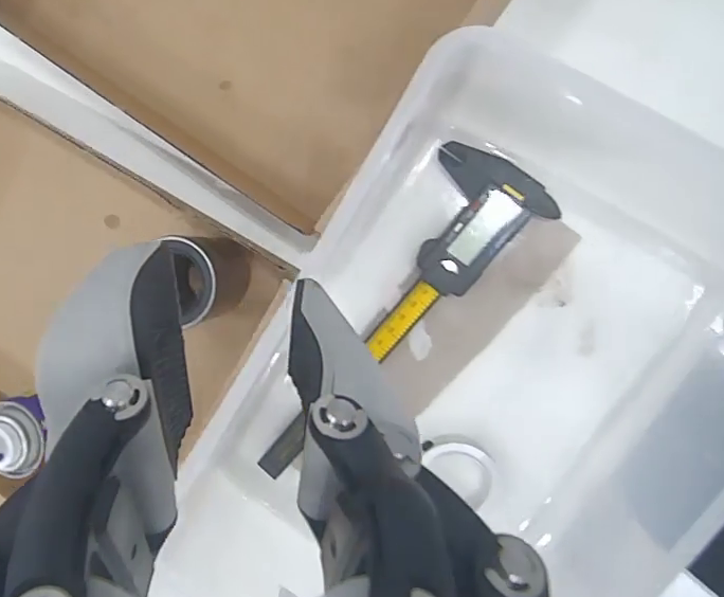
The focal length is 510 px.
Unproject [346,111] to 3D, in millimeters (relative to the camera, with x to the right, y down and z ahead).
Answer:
(-8, -113, 312)

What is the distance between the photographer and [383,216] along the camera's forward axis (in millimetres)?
316

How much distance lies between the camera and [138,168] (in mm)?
320

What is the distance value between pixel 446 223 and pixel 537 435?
13.3 centimetres

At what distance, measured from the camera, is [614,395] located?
12.77 inches

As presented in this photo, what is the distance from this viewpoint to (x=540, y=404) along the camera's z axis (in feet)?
1.07

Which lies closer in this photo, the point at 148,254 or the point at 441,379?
the point at 148,254

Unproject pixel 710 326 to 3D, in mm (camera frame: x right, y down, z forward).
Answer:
(185, 15, 319)

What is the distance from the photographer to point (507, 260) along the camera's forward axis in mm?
318

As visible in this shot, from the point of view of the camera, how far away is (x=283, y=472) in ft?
1.07

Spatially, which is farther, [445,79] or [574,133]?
[574,133]

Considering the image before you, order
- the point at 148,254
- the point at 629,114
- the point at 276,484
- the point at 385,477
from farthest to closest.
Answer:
the point at 276,484, the point at 629,114, the point at 148,254, the point at 385,477

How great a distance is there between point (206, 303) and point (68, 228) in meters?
0.15

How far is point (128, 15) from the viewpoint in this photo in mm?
308

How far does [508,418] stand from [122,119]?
1.020 feet

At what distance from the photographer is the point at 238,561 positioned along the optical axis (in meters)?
0.34

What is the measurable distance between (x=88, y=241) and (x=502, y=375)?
280mm
